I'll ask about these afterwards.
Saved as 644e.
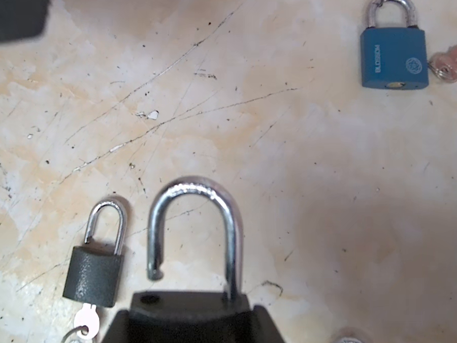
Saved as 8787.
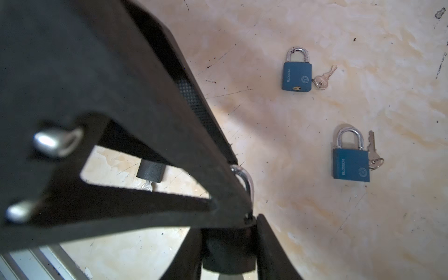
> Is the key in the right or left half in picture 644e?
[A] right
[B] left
A
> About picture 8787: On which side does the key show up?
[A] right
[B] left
A
